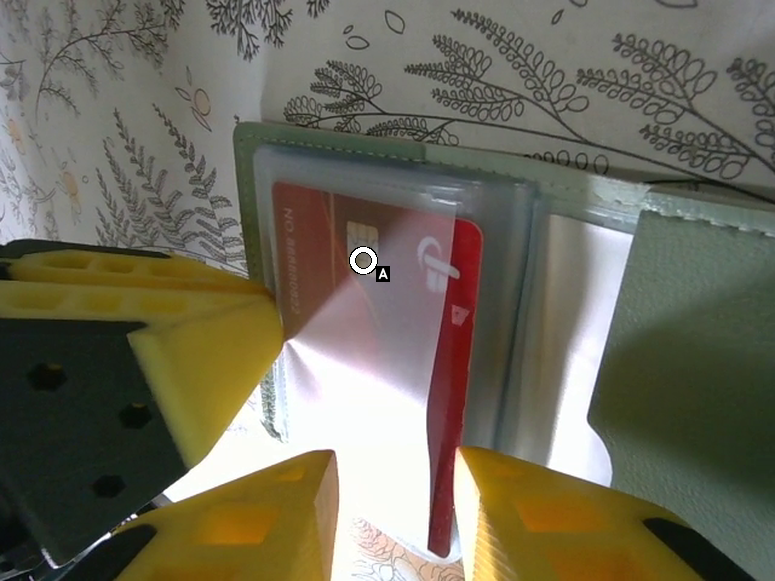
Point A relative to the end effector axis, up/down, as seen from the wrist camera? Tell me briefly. Should be 3.5 centimetres up.
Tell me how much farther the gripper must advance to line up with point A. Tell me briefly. That'd be 2.5 centimetres.
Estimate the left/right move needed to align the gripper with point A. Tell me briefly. 0.7 centimetres to the left or so.
